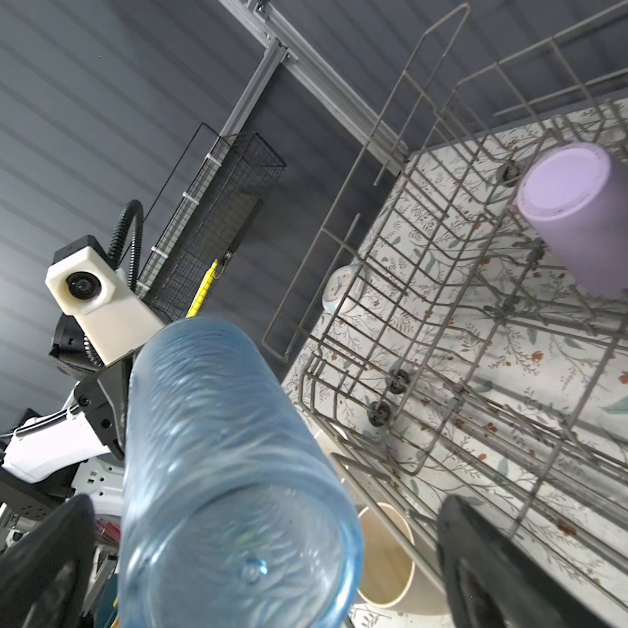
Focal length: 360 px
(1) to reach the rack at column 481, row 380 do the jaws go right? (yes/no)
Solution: yes
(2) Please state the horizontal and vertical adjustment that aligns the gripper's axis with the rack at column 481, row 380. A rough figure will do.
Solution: 27 cm to the right and 18 cm down
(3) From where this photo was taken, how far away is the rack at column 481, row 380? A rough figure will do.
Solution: roughly 44 cm
